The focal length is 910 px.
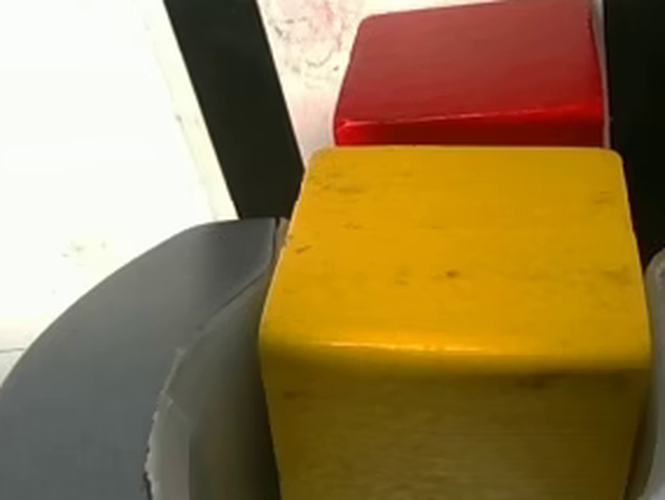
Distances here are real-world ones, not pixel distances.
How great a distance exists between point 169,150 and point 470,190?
99 millimetres

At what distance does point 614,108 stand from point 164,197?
96 mm

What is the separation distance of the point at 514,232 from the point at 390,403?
0.03 meters

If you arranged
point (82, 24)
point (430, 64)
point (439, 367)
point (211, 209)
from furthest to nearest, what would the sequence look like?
point (211, 209) > point (82, 24) > point (430, 64) > point (439, 367)

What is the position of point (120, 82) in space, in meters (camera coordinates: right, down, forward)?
(-0.044, -0.034, 0.188)

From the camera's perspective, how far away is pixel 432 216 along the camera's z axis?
0.11 m

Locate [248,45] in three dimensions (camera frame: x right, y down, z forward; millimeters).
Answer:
(-16, -39, 180)

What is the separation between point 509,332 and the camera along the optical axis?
93 mm

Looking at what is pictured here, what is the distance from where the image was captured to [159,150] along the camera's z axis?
19.6 centimetres

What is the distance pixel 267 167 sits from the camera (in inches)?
7.67

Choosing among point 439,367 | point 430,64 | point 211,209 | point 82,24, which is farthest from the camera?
point 211,209

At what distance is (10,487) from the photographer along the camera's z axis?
7.8 centimetres

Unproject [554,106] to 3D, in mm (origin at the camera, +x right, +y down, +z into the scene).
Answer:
(32, -20, 134)

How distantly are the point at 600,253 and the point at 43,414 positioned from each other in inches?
2.41

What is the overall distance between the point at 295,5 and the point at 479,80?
0.152 feet

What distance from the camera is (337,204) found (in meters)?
0.11

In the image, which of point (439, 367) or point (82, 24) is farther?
point (82, 24)

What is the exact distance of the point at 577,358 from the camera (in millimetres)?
90

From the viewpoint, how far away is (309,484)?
10.7 cm

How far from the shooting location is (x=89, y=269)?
219 mm

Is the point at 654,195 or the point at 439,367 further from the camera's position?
the point at 654,195

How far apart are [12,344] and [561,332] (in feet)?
0.60
